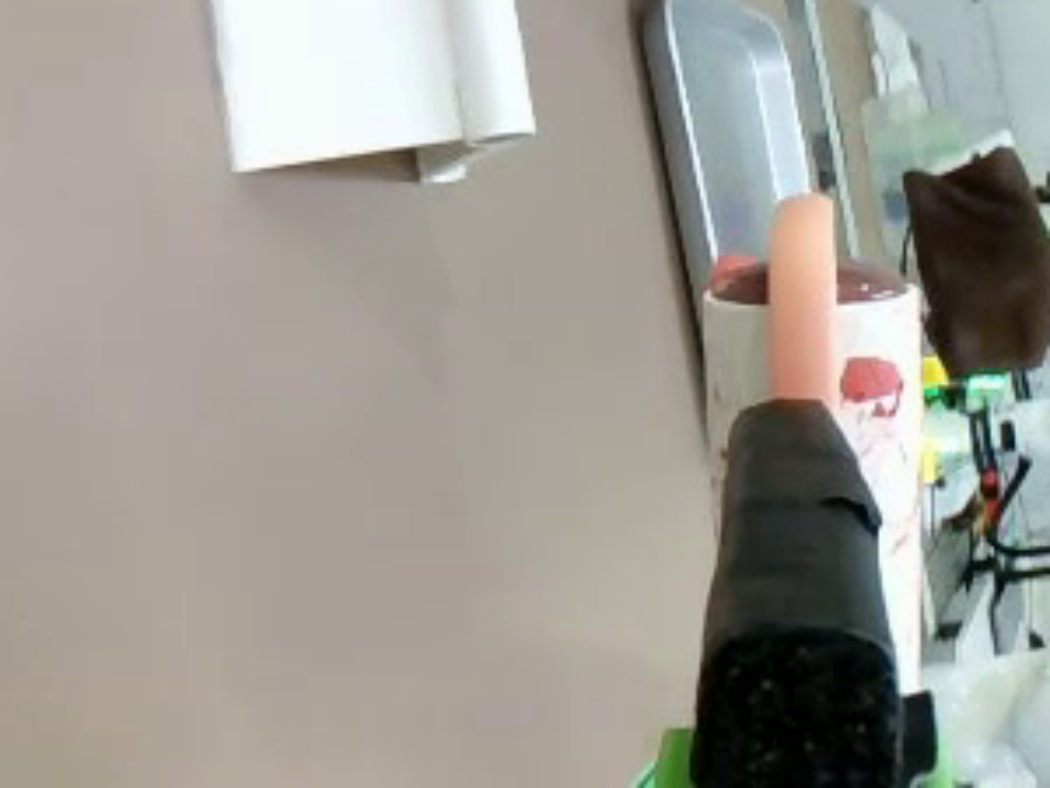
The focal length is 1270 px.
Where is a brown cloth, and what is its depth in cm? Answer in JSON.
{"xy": [974, 218], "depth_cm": 89.1}
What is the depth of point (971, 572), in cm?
260.0
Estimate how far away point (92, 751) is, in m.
0.333
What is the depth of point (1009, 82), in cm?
364.8
